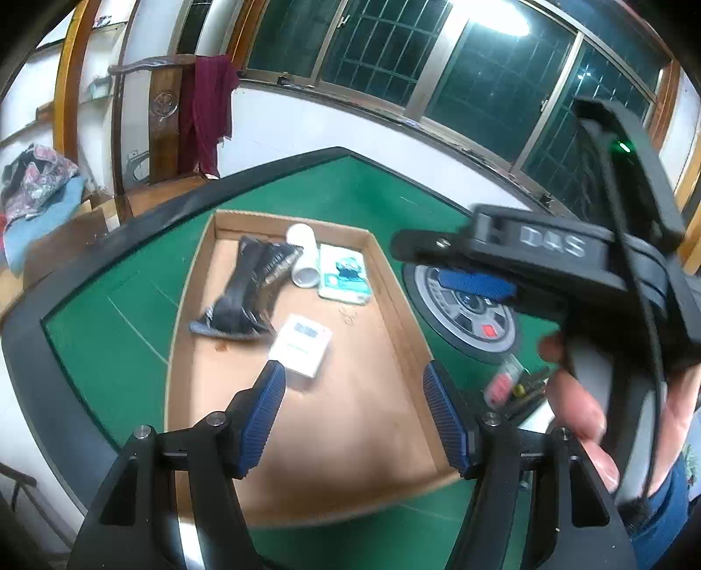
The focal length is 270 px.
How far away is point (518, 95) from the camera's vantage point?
2.936 ft

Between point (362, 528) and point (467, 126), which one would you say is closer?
point (362, 528)

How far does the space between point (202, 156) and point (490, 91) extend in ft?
4.617

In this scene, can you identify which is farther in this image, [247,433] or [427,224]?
[427,224]

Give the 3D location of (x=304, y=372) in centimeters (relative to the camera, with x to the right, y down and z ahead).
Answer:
(-3.2, 5.1, 17.6)

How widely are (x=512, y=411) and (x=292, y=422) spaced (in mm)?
212

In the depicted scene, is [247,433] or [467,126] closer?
[247,433]

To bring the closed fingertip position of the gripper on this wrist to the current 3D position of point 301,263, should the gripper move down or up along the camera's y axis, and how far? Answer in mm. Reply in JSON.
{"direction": "up", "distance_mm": 68}

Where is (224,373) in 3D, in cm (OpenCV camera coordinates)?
(-10.0, 6.0, 18.8)

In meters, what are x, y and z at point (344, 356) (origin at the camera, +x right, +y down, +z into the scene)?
(-0.007, 0.053, 0.237)

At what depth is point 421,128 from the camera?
1.137m

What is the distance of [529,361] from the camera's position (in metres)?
0.330

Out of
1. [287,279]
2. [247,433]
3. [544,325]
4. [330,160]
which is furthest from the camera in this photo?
[330,160]

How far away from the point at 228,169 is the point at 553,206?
6.671 feet

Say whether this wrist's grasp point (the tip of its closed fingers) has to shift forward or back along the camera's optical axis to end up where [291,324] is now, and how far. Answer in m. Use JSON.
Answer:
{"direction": "forward", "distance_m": 0.067}

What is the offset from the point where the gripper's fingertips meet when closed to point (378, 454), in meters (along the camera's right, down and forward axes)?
(0.021, 0.087, 0.052)

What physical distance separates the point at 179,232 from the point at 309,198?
0.228 m

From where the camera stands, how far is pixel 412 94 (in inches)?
43.64

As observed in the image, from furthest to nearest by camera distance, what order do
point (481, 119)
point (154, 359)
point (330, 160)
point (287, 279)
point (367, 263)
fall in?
1. point (481, 119)
2. point (330, 160)
3. point (367, 263)
4. point (287, 279)
5. point (154, 359)

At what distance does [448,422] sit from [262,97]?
1.794 meters

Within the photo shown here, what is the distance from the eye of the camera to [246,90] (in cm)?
122.5

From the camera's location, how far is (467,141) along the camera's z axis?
1145 millimetres

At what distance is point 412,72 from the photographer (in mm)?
1074

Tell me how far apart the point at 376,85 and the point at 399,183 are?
3.494 ft

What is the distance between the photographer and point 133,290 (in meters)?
0.202

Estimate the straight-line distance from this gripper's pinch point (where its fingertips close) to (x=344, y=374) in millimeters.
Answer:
99

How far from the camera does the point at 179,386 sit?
0.149 metres
